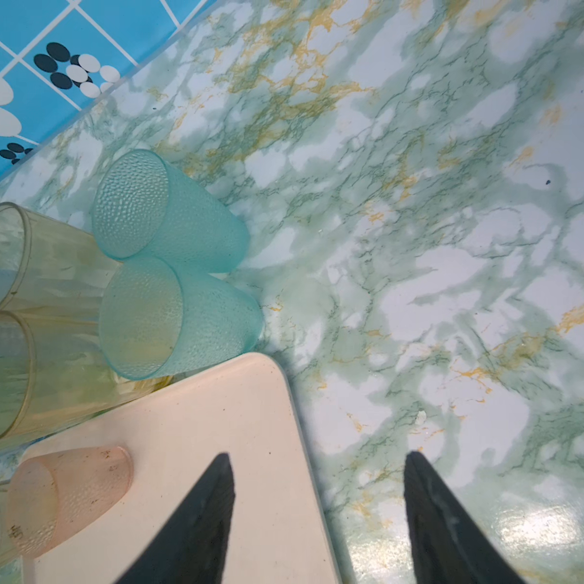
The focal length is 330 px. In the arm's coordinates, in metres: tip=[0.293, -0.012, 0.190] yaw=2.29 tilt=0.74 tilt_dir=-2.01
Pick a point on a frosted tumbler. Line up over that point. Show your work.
Frosted tumbler: at (156, 213)
Where the gripper would land: (392, 393)
Gap right in the image ≈ -0.141 m
Gap up in the image ≈ 0.121 m
Image right, in the arm's axes = (cos(yaw), sin(yaw)) = (cos(2.29), sin(2.29)) = (-0.659, 0.752)
Image up, in the arm's axes = (-sin(yaw), cos(yaw)) = (-0.752, -0.659)
Move = gap right × image right + gap up × image up = -0.141 × (-0.659, 0.752) + 0.121 × (-0.752, -0.659) = (0.002, -0.186) m
New position = tip + move = (0.293, -0.012) + (0.002, -0.186) = (0.295, -0.198) m
Distance to move = √(0.002² + (-0.186)²) = 0.186 m
Lined up to begin with (within 0.02 m)? 0.186 ≥ 0.02, so no
